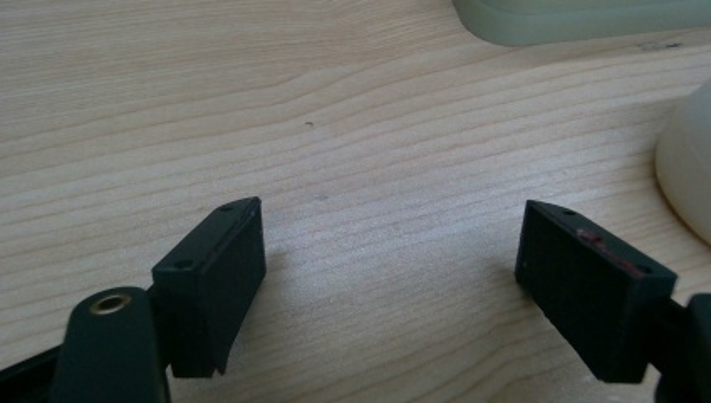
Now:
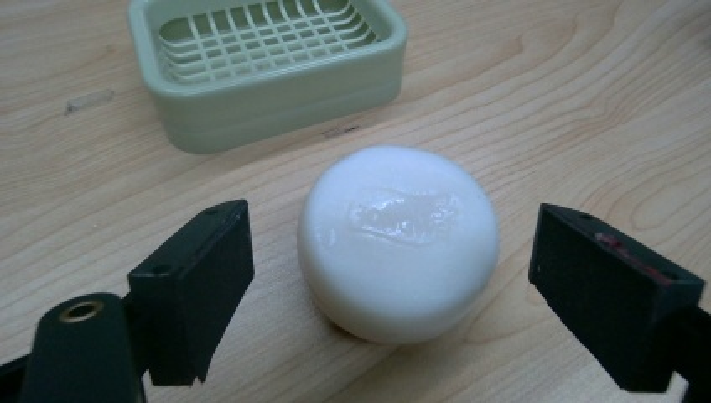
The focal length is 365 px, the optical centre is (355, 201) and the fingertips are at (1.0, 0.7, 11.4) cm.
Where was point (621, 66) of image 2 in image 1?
out of view
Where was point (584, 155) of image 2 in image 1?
out of view
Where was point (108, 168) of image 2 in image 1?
[407, 43]
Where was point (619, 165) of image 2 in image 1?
out of view
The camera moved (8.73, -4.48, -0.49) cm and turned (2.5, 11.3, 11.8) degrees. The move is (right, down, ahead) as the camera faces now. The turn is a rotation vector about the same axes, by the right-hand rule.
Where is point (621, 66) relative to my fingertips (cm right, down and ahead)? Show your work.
Same point in image 1: out of view, so can't triangulate
Depth ≈ 22.5 cm
Right of the camera ≈ 16.6 cm
Down from the camera ≈ -8.4 cm
Offset = (right, down, depth) - fingertips = (16.6, -8.4, 22.5) - (1.0, 0.7, 11.4) = (15.6, -9.1, 11.1) cm
If I closed now, would that point be between the fingertips? no
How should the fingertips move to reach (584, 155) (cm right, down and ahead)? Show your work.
Same point in image 1: out of view, so can't triangulate
Depth ≈ 18.3 cm
Right of the camera ≈ 11.6 cm
Down from the camera ≈ -2.4 cm
Offset = (right, down, depth) - fingertips = (11.6, -2.4, 18.3) - (1.0, 0.7, 11.4) = (10.6, -3.1, 6.9) cm
If I closed now, would that point be between the fingertips? no
